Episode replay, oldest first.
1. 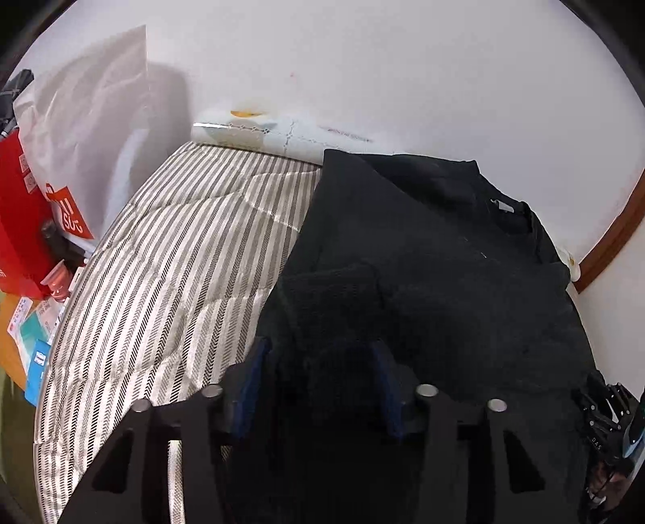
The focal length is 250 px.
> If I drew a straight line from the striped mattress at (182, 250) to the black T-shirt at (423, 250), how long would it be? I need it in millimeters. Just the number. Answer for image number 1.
171
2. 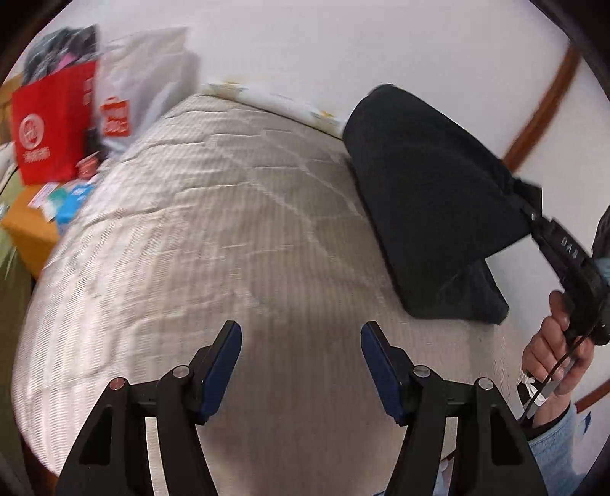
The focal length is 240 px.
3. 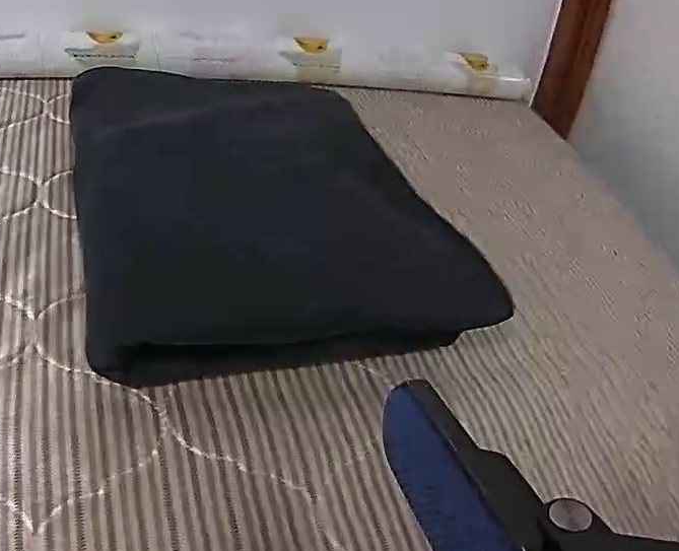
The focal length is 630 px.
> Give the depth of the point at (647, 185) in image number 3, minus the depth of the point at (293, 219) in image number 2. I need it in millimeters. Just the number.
533
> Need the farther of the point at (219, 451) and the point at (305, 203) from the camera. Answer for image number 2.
point at (305, 203)
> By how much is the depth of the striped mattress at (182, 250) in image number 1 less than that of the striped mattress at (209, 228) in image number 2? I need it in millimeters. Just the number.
49
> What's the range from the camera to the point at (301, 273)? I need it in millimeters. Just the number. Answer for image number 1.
142
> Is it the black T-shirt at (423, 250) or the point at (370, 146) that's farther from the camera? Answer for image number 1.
point at (370, 146)
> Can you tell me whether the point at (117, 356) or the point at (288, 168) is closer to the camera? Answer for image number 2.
point at (117, 356)
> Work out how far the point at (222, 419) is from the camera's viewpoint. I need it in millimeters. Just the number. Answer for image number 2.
115
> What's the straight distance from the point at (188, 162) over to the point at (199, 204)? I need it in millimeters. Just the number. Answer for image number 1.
73
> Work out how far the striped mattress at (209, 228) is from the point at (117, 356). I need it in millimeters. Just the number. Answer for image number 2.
133
